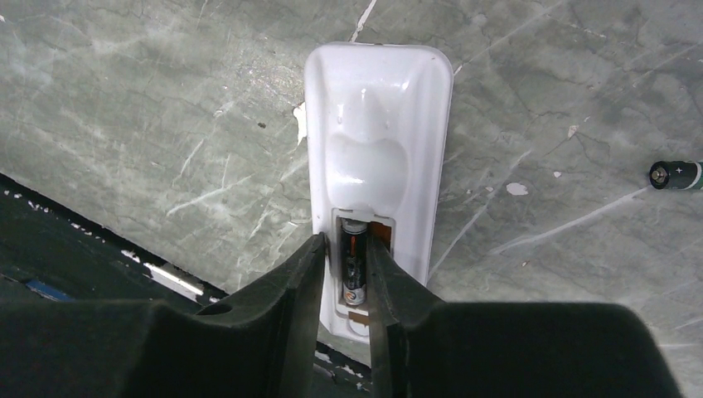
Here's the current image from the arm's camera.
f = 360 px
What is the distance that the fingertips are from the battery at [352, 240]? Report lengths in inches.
0.4
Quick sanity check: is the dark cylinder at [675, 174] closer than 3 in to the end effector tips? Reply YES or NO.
NO.
